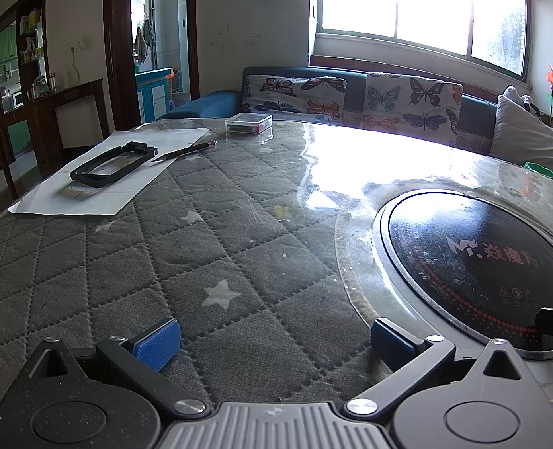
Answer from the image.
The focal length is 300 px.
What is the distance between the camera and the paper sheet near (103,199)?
11.3 inches
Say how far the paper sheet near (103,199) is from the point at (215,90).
74.9 inches
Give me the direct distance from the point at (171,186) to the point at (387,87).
64.6 inches
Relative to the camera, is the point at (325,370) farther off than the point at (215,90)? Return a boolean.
false
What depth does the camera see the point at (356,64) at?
72.8 inches
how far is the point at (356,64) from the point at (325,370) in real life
85.8 inches
